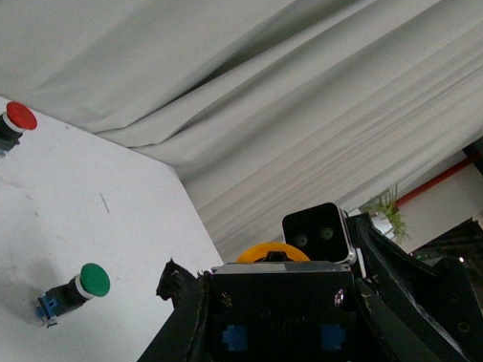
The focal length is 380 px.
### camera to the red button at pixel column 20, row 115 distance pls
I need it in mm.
433 mm

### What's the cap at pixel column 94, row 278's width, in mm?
38 mm

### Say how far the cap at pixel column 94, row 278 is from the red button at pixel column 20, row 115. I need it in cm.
20.8 cm

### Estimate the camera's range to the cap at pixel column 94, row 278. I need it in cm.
39.6 cm

